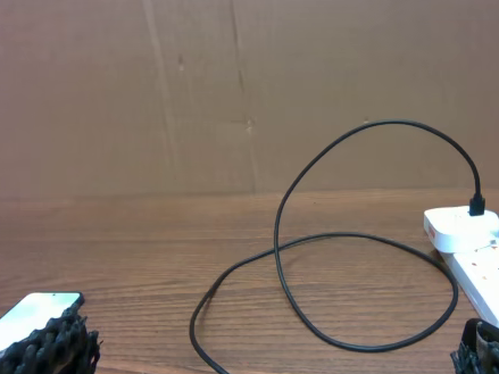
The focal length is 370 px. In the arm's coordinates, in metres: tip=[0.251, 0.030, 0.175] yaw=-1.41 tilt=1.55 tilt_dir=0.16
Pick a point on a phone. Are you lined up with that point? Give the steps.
Phone: pixel (41, 306)
Spot straight below the gripper: below the picture
Gap right in the picture ≈ -0.291 m
Gap up in the picture ≈ 0.249 m
Picture right, in the arm's axes = (cos(yaw), sin(yaw)) = (cos(-1.41), sin(-1.41)) = (0.160, -0.987)
Picture up, in the arm's axes = (-sin(yaw), cos(yaw)) = (0.987, 0.160)
Move = gap right * picture right + gap up * picture up = -0.291 * (0.160, -0.987) + 0.249 * (0.987, 0.160) = (0.199, 0.327) m
Target = tip + move = (0.251, 0.030) + (0.199, 0.327) = (0.450, 0.357) m
Length of the move = sqrt(0.199^2 + 0.327^2) = 0.383 m
Lined up (within 0.02 m)? 0.383 >= 0.02, so no
